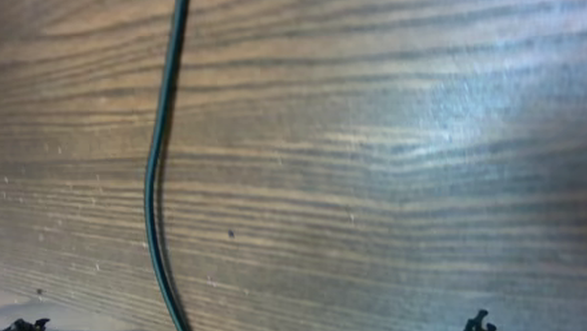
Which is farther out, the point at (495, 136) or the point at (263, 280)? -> point at (263, 280)
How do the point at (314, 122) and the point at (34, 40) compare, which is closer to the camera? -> point at (314, 122)
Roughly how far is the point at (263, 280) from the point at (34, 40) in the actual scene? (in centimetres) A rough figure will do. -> 19
